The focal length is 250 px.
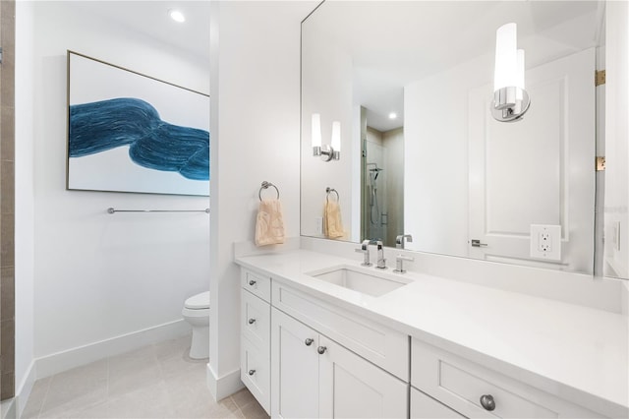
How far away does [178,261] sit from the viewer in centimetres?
226

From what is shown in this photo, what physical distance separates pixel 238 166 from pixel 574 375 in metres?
1.56

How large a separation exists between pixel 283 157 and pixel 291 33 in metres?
0.94

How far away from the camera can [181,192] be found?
225 centimetres

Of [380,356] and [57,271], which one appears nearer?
[380,356]

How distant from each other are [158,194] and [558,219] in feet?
8.30

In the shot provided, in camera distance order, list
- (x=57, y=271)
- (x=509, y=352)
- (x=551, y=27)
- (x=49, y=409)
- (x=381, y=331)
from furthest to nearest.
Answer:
(x=57, y=271)
(x=49, y=409)
(x=551, y=27)
(x=381, y=331)
(x=509, y=352)

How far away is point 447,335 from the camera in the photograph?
0.60 metres

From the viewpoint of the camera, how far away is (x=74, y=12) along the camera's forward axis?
1771mm

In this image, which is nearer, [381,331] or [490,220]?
[381,331]

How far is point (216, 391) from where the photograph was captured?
1447 mm

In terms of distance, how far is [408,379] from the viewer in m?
0.68

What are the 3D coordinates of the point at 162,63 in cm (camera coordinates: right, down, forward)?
(-131, -126, 216)

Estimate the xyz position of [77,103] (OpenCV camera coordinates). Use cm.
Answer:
(-167, -74, 176)

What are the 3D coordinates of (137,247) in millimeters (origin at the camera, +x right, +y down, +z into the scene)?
(-1449, 309, 2039)

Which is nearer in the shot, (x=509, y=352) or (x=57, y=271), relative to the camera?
(x=509, y=352)

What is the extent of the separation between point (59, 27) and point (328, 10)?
186cm

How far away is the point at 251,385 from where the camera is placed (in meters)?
1.38

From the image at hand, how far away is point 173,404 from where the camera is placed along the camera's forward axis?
1.43 meters

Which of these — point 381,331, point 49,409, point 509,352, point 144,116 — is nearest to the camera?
point 509,352

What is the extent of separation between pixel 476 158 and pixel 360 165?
66 centimetres

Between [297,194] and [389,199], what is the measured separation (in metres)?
0.72

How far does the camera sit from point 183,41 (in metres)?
2.16
